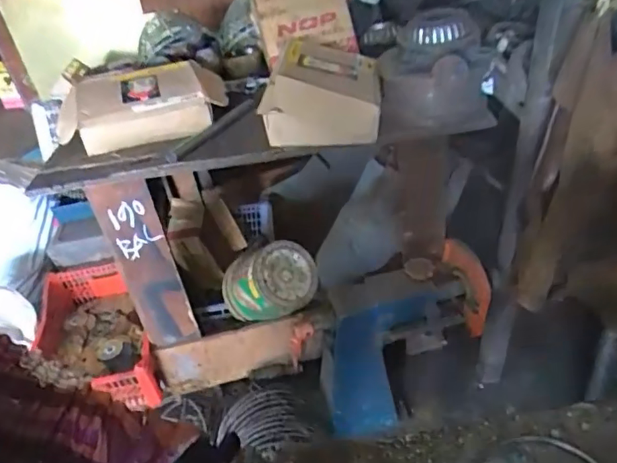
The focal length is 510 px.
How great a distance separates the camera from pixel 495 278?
3.807ft

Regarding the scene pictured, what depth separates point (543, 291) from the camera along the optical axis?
0.99 m

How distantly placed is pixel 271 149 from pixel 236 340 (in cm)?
56.8

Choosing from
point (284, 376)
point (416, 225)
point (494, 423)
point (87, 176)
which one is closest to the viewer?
point (494, 423)

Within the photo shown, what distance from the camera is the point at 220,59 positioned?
139.3cm

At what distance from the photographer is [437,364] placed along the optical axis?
5.161 ft

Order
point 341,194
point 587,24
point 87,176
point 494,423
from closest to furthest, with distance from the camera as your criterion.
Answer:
point 494,423, point 587,24, point 87,176, point 341,194

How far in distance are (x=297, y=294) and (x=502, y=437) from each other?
3.063ft

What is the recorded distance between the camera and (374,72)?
1.10 metres

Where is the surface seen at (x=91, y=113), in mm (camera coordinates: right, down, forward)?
(-436, -237, 1033)

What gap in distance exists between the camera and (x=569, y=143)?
789mm

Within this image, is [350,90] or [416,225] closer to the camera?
[350,90]

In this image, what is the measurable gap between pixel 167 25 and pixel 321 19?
0.44 meters

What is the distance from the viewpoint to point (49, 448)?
0.28m

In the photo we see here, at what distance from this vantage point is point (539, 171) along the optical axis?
0.87m

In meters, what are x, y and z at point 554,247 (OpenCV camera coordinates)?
(0.439, 0.028, 0.917)

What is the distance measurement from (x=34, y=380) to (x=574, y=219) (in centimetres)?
84.6

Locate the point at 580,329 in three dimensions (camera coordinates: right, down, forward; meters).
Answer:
(0.650, 0.233, 1.228)

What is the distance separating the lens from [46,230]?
5.155ft

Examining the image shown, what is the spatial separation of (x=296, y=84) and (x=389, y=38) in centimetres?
35.4

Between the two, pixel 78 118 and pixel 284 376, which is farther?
pixel 284 376

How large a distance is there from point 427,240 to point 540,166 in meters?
0.43

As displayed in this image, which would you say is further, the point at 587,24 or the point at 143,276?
the point at 143,276
